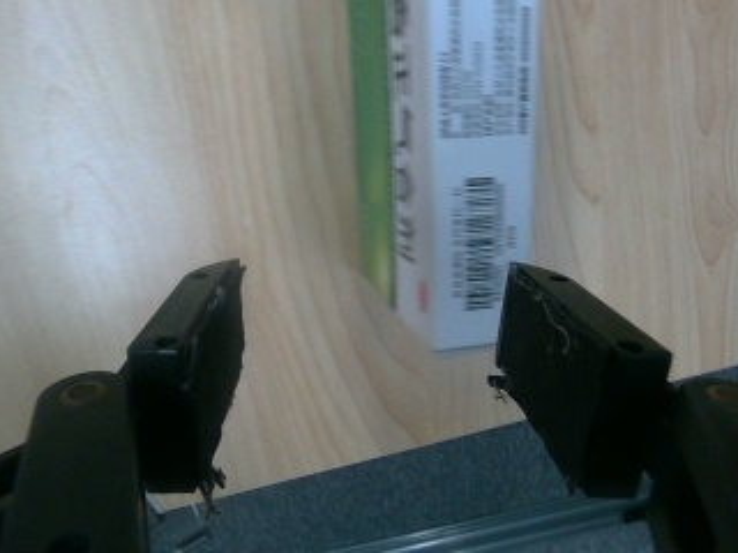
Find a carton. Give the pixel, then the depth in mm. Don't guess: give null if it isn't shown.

(446, 173), 133 millimeters

